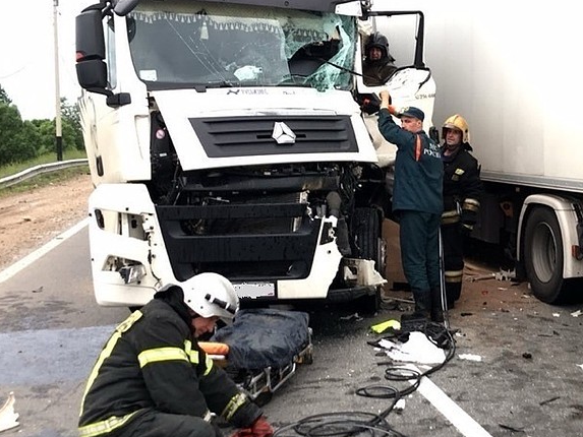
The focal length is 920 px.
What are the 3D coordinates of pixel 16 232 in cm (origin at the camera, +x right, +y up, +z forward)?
(-448, -23, 1516)

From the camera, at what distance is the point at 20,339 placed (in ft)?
25.0

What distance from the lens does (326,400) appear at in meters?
5.69

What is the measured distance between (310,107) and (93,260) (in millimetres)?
2103

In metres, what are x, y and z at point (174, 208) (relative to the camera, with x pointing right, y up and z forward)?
(-0.86, 0.07, 6.83)

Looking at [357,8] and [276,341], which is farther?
[357,8]

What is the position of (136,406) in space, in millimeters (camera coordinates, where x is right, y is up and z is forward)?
(-666, -811, 3953)

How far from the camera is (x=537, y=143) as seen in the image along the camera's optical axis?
318 inches

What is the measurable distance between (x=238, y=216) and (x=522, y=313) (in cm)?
292

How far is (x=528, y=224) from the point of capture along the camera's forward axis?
8.84m

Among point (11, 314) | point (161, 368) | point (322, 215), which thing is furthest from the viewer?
point (11, 314)

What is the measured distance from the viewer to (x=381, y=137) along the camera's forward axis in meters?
8.41

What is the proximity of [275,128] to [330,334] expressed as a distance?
177cm

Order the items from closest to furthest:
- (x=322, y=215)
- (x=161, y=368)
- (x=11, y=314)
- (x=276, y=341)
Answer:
(x=161, y=368), (x=276, y=341), (x=322, y=215), (x=11, y=314)

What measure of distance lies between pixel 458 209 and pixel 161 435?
5.04m

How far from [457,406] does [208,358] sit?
6.19ft

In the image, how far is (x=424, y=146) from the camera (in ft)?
24.9

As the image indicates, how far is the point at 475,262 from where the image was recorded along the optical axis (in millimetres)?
11228

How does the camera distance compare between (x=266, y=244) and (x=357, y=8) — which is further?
(x=357, y=8)

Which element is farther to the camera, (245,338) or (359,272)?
(359,272)

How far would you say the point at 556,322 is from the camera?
776 cm

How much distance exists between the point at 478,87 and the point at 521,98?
1.10 m

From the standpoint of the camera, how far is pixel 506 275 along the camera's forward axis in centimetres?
1005
